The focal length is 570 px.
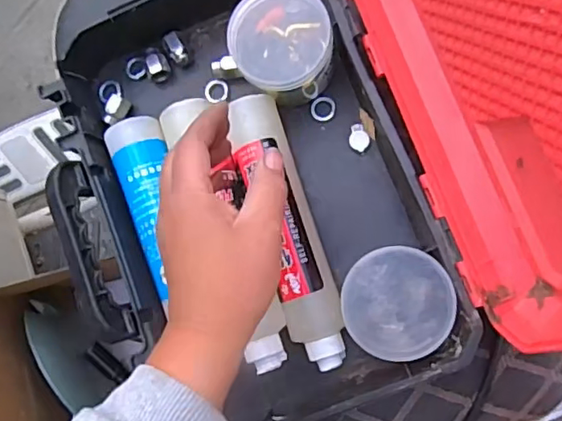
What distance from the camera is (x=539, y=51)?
0.322m

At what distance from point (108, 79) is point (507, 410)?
0.453 m

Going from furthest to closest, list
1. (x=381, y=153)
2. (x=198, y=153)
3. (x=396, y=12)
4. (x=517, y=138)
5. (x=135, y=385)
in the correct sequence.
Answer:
(x=381, y=153), (x=396, y=12), (x=517, y=138), (x=198, y=153), (x=135, y=385)

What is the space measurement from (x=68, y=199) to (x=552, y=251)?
0.349 m

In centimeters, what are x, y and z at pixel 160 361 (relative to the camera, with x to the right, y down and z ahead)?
(-6.4, 8.1, 30.3)

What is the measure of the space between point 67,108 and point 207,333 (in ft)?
0.868

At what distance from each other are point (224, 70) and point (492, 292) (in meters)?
0.287

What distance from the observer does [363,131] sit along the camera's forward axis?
489 mm

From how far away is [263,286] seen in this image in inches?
12.24

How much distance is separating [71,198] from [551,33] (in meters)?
0.347

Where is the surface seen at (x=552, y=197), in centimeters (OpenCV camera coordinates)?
(16.8, -0.8, 35.1)

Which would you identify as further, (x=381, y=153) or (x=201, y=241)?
(x=381, y=153)

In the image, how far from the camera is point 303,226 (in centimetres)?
44.8

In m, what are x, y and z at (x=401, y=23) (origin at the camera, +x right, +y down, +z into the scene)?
(0.092, -0.142, 0.436)

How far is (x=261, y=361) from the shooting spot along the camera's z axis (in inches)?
17.04

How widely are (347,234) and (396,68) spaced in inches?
5.47

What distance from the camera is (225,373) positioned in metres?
0.299

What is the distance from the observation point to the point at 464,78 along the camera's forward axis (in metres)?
0.395

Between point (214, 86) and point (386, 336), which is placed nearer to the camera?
point (386, 336)

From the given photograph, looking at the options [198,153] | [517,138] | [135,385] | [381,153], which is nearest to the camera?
[135,385]

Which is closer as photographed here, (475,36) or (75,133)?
(475,36)

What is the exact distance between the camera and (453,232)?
0.407m

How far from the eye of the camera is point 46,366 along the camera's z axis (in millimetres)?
636
